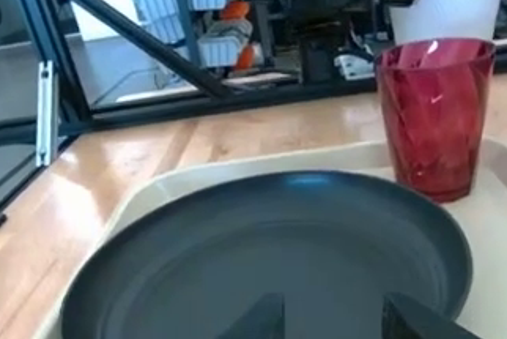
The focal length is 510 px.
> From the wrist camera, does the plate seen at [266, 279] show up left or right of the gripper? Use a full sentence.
With the gripper as reference, the plate seen at [266, 279] sits to the left.
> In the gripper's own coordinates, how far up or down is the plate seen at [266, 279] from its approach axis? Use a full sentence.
The gripper's vertical error to the plate seen at [266, 279], expressed in its own frame, is 100 mm down.
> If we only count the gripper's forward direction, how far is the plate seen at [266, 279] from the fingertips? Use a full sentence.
The remaining forward travel before the fingers are even with the plate seen at [266, 279] is 214 mm.
